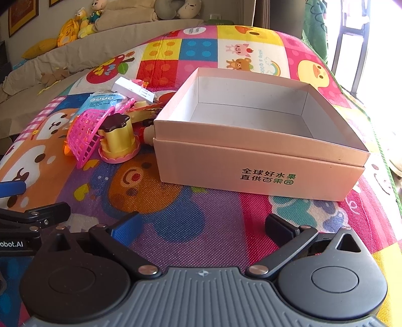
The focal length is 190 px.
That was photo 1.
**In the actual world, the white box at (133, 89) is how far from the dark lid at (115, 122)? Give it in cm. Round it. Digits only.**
13

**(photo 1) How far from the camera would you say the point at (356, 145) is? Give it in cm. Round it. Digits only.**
13

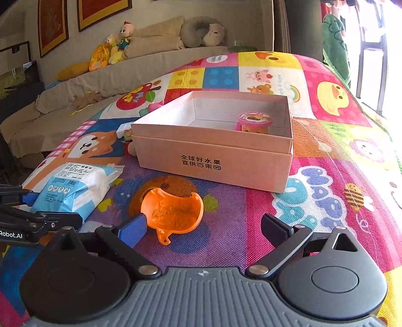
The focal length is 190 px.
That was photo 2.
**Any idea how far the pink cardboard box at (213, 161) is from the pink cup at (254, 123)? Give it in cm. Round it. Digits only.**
10

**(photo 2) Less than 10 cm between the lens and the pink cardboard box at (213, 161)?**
No

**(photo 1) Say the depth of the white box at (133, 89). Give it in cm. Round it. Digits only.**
28

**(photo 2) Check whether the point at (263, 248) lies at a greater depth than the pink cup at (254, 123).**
No

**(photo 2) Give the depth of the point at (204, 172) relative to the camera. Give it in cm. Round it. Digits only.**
22

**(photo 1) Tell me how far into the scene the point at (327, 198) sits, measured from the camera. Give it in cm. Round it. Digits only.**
16

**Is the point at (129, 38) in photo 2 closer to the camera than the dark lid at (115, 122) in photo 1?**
No

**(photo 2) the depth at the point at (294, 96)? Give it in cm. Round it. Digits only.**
44

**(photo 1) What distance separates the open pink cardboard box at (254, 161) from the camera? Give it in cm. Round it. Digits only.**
15

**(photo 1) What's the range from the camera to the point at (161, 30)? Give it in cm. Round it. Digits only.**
92

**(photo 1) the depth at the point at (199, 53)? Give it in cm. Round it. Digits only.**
42

